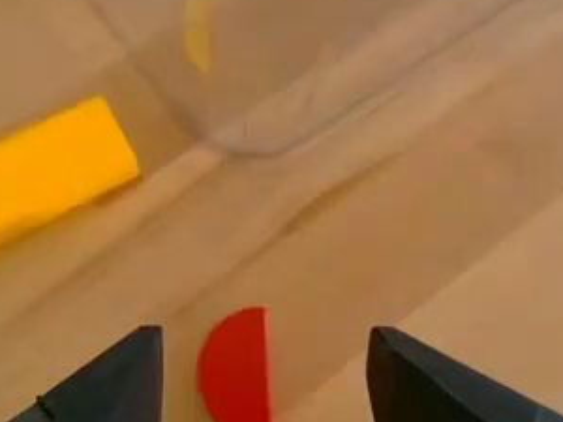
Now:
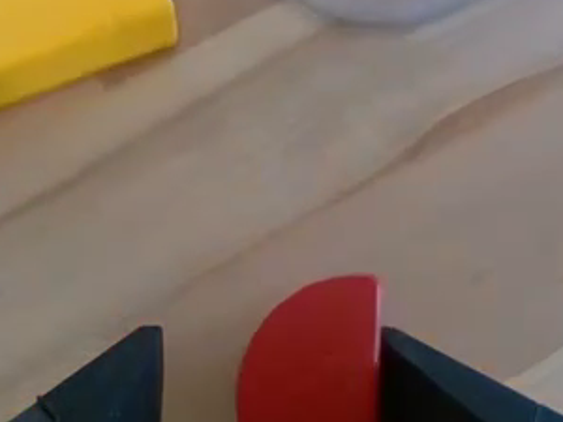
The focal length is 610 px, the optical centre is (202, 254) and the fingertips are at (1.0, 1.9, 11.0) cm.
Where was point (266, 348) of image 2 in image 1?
[205, 358]
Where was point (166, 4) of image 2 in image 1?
[131, 160]
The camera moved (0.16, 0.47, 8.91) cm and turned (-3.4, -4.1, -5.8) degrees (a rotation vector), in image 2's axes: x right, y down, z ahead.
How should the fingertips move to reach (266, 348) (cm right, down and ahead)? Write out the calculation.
Same point in image 1: (205, 358)
Lens distortion: small
Corrected for the turn = (205, 358) rotated by (3.4, 4.1, 5.8) degrees = (240, 323)
Shift in x = 240 - 266 = -26 px
Pixels from centre = 240 - 202 = 38 px
Depth = (focal length · move right - pixels from centre · move ahead) / shift = (610 · 0.16 - 38 · 8.91) / (-26) = (97.6 - 338.58) / (-26) = -240.98 / (-26) = 9.3 cm
Right of the camera = (x - centre x) · depth / focal length = (266 - 202) · 9.3 / 610 = 1.0 cm
Down from the camera = (y - centre y) · depth / focal length = (348 - 254) · 9.3 / 610 = 1.4 cm
Offset = (right, down, depth) - fingertips = (1.0, 1.4, 9.3) - (1.0, 1.9, 11.0) = (0.0, -0.5, -1.7) cm
Between the fingers? maybe
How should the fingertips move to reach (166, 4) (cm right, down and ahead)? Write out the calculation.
Same point in image 1: (131, 160)
Lens distortion: small
Corrected for the turn = (131, 160) rotated by (3.4, 4.1, 5.8) degrees = (186, 119)
Shift in y = 119 - 4 = 115 px
Pixels from centre = 119 - 254 = -135 px
Depth = (focal length · move down - pixels from centre · move ahead) / shift = (610 · 0.47 - (-135) · 8.91) / 115 = (286.7 - (-1202.85)) / 115 = 1489.55 / 115 = 13.0 cm
Right of the camera = (x - centre x) · depth / focal length = (166 - 202) · 13.0 / 610 = -0.8 cm
Down from the camera = (y - centre y) · depth / focal length = (4 - 254) · 13.0 / 610 = -5.3 cm
Offset = (right, down, depth) - fingertips = (-0.8, -5.3, 13.0) - (1.0, 1.9, 11.0) = (-1.8, -7.2, 2.0) cm
Between the fingers? no
